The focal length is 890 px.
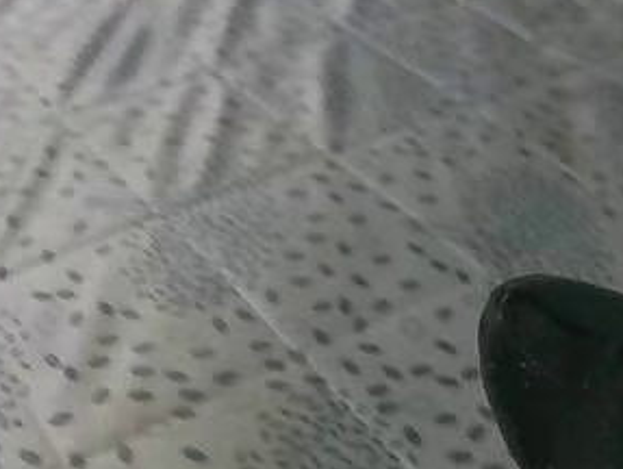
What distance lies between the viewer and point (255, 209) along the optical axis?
41.2cm

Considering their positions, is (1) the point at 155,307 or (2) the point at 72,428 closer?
(2) the point at 72,428

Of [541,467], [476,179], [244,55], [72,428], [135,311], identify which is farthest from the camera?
[244,55]

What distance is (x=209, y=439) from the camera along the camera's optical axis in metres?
0.311

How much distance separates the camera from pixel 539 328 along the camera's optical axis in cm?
9.6

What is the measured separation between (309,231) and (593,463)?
0.320m

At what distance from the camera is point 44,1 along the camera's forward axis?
0.558m

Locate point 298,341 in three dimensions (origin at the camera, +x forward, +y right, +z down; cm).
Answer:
(35.2, -0.6, 4.3)

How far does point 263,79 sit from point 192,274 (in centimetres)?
16.8

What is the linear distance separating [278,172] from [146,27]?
166mm

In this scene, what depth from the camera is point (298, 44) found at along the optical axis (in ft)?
1.761

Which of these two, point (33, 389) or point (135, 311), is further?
point (135, 311)

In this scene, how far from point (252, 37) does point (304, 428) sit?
0.962ft

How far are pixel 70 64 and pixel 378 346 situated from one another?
263 millimetres

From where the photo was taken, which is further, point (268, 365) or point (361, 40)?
point (361, 40)

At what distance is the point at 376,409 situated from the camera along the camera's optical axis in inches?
13.02

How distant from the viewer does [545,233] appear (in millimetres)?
421

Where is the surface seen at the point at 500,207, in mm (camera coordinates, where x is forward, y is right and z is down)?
(433, 87, -13)

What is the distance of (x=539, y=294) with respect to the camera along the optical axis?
99 millimetres

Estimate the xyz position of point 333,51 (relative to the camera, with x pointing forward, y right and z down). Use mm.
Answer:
(535, 11, -110)

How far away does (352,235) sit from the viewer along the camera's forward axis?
15.96 inches

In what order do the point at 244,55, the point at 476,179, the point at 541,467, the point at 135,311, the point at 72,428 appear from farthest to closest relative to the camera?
the point at 244,55 > the point at 476,179 > the point at 135,311 > the point at 72,428 > the point at 541,467

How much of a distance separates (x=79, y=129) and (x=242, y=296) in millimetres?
148
